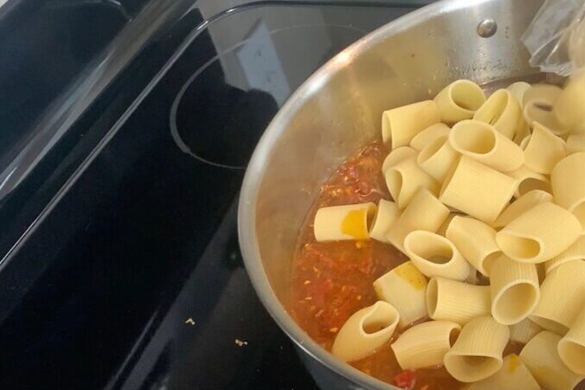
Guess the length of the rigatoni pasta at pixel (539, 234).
4.3 centimeters
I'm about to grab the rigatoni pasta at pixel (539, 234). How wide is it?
2.7 centimeters
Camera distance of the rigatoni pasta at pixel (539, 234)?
58.3 centimeters
